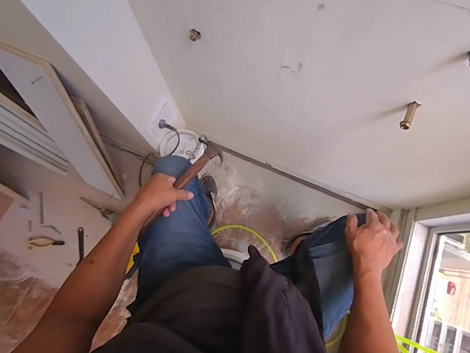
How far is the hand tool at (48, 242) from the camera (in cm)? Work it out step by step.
Edge pixels: (28, 241), (65, 241)
Real size across the view ≈ 16.4 cm
Size in pixels = 65 − 28 = 37 px
Focal length ≈ 230 px
Depth = focal length × real size ÷ size in pixels = 230 × 16.4 ÷ 37 = 101.9 cm
